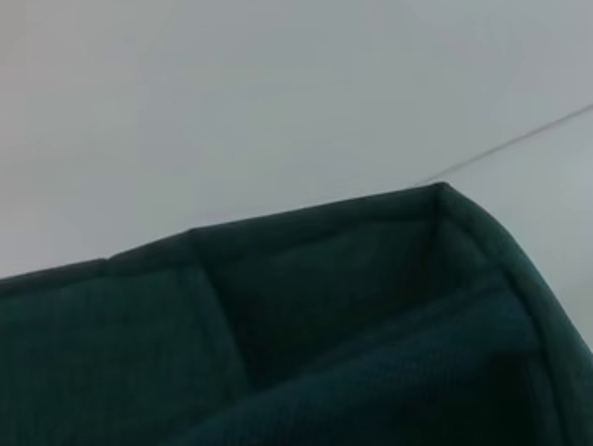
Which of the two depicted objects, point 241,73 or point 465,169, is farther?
point 465,169

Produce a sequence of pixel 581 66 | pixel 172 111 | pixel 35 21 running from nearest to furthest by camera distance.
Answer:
pixel 35 21, pixel 172 111, pixel 581 66

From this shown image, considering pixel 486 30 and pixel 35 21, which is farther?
pixel 486 30

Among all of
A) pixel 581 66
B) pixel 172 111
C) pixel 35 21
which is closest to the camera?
pixel 35 21

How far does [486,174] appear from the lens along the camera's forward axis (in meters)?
0.73

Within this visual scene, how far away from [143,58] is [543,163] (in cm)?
34.0

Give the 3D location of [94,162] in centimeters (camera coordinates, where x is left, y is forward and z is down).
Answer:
(10.6, 56.5, -3.2)

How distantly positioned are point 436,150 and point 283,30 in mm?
180

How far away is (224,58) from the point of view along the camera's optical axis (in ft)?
1.74

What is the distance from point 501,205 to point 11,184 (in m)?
0.37

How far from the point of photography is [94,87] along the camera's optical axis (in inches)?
20.37

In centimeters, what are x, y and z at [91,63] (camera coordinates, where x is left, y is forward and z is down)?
(9.5, 50.2, -7.4)

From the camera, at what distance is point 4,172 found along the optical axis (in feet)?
1.80

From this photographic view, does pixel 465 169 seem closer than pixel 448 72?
No

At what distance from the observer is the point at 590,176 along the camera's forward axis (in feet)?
2.57

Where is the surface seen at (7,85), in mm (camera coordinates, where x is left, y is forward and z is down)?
(132, 496, -62)

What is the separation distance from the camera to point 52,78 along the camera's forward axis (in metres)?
0.50

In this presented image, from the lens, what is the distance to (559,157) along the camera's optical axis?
0.74m

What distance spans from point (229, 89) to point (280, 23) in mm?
48

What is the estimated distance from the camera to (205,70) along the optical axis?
0.53 meters

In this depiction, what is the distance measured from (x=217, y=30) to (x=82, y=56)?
0.07 meters

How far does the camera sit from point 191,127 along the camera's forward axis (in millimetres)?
567

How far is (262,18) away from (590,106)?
278mm
